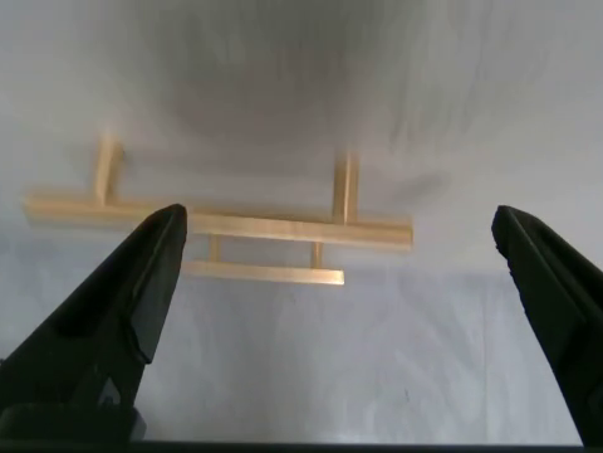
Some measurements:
Q: depth of the gold handle at (220, 225)
Report lengths in cm. Just the number.
A: 18.4
Q: depth of point (444, 370)
Report lengths in cm. Just the number.
A: 56.5
Q: depth of point (179, 317)
Report lengths in cm. Just the number.
A: 56.1
Q: depth of point (481, 359)
Report lengths in cm. Just the number.
A: 56.8
Q: depth of point (564, 429)
Report lengths in cm. Just the number.
A: 56.1
Q: depth of point (308, 350)
Report lengths in cm. Just the number.
A: 56.2
Q: Of the two, point (228, 312) and point (307, 278), which one is farther back?
A: point (228, 312)
